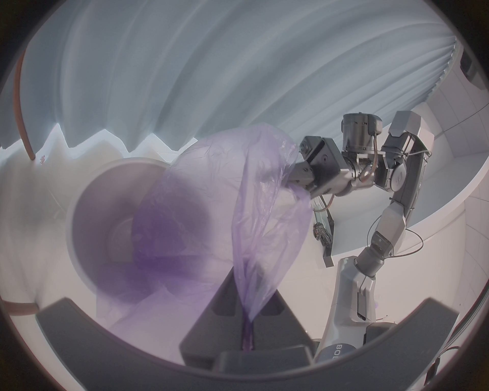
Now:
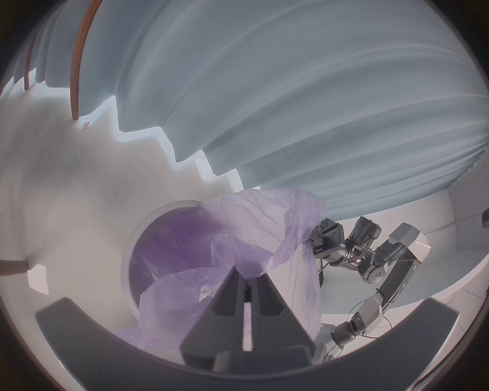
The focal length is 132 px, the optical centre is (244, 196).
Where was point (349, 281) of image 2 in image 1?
[358, 215]
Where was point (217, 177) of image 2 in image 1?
[177, 153]
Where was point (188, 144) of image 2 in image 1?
[130, 128]
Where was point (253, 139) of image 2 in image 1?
[191, 95]
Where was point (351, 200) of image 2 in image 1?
[330, 133]
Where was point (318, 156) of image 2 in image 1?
[269, 88]
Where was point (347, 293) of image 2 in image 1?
[360, 227]
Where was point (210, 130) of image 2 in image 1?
[141, 102]
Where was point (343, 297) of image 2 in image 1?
[357, 232]
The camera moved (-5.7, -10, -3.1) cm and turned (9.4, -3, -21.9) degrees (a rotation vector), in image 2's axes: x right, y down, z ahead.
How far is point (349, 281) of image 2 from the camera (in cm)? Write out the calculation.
In image 1: (358, 215)
Lens distortion: too large to triangulate
Depth by eye ≈ 132.8 cm
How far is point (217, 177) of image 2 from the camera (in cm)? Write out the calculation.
In image 1: (177, 153)
Lens distortion: too large to triangulate
Depth by eye ≈ 62.4 cm
